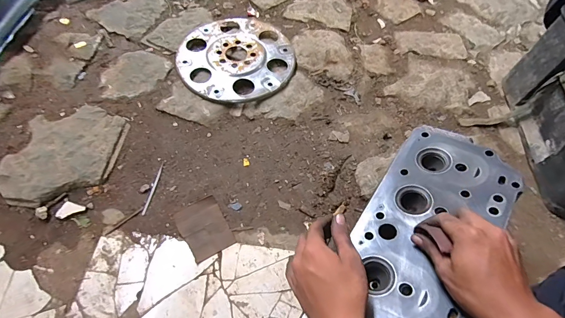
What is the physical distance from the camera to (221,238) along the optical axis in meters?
0.56

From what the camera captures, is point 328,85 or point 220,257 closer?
point 220,257

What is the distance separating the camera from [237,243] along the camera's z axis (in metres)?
0.56

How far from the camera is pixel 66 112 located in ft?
2.14

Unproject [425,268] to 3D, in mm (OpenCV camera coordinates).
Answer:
(183, 140, 420)

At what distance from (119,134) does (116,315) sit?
1.074 ft

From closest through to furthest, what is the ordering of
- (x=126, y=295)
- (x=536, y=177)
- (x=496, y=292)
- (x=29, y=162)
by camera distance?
(x=496, y=292) → (x=126, y=295) → (x=29, y=162) → (x=536, y=177)

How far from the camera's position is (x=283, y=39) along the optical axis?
79.5cm

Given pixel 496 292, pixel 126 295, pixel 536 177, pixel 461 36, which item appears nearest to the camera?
pixel 496 292

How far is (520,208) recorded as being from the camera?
0.64 m

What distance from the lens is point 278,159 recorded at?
65.1 cm

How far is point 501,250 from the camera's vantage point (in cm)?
35.0

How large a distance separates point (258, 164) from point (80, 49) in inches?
19.04

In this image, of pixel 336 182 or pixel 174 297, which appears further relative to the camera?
pixel 336 182

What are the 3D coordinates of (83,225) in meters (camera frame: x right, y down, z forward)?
(-0.341, 0.114, 0.562)

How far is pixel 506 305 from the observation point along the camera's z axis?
1.064 feet

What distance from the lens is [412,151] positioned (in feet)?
1.77

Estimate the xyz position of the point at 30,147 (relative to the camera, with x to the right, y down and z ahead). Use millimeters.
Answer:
(-455, -20, 593)

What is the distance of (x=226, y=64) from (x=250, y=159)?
0.24m

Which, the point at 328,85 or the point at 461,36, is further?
the point at 461,36

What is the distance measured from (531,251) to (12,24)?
1.14m

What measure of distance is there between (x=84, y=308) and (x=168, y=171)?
254 millimetres

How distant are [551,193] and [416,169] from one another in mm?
334
